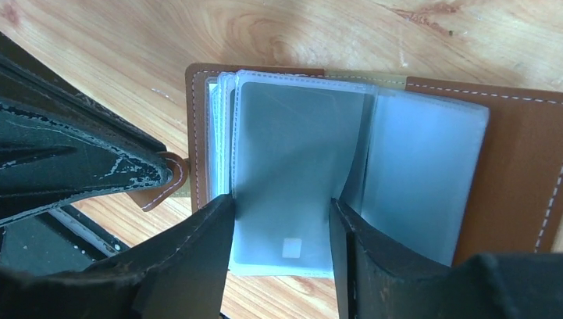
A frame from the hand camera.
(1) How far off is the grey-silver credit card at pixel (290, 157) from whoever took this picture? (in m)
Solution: 0.14
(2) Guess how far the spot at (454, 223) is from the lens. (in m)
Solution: 0.12
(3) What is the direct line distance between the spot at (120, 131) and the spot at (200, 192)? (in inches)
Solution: 2
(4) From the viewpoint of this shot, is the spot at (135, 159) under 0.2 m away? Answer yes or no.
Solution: Yes.
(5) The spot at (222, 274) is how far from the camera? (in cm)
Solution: 12
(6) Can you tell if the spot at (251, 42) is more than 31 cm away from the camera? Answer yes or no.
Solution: No.
